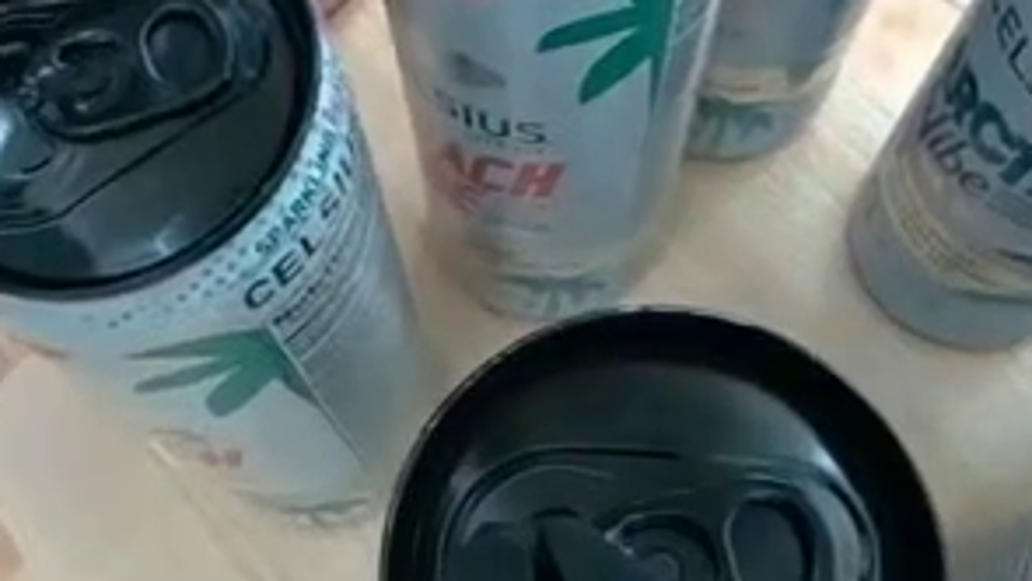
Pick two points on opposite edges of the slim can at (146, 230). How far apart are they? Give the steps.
True size ≈ 4.7 cm
Edges: (53, 347), (313, 22)
Size in pixels = sqrt((313 - 53)^2 + (347 - 22)^2) = 416 px
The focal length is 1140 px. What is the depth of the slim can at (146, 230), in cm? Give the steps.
Distance from the camera = focal length * true size / size in pixels = 1140 * 4.7 / 416 = 12.9 cm
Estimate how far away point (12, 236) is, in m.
0.125
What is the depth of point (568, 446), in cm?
12.1
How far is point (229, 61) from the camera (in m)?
0.128
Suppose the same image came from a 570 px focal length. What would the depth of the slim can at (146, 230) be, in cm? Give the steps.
Distance from the camera = focal length * true size / size in pixels = 570 * 4.7 / 416 = 6.4 cm
